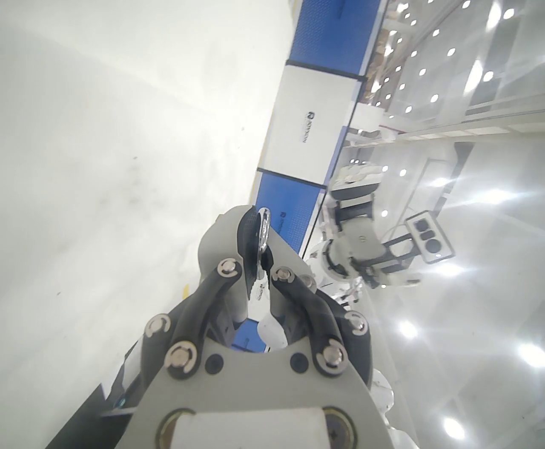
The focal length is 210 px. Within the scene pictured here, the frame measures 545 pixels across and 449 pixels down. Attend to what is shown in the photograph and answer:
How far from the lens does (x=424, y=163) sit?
4302 mm

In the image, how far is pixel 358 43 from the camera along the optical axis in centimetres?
241.2

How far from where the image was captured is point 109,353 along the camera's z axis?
0.23 metres

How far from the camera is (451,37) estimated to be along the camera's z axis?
3.40 meters

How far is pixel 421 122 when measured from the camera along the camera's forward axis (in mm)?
4204

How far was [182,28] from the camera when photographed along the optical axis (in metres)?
0.17

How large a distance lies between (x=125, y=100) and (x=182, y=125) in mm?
79

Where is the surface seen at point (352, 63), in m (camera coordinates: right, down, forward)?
(1.130, -2.077, 2.508)

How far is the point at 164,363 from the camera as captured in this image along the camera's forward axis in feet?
0.21

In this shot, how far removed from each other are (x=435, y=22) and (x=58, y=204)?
21.187 ft

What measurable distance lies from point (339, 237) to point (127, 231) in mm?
247

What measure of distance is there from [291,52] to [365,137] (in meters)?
3.69

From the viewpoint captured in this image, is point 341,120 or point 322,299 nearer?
point 322,299

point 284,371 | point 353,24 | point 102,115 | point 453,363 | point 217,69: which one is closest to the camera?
point 284,371

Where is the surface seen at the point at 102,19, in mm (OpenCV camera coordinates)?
(-99, -125, 109)

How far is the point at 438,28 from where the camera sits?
3684 millimetres

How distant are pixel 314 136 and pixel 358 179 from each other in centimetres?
298.1

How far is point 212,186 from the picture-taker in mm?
364

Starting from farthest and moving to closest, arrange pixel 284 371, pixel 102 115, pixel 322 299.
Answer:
pixel 102 115, pixel 322 299, pixel 284 371

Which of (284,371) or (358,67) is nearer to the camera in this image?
(284,371)

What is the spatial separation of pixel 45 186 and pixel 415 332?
5.57 meters

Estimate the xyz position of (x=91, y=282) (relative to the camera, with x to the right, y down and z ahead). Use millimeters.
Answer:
(-155, 52, 174)

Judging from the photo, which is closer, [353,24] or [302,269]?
[302,269]
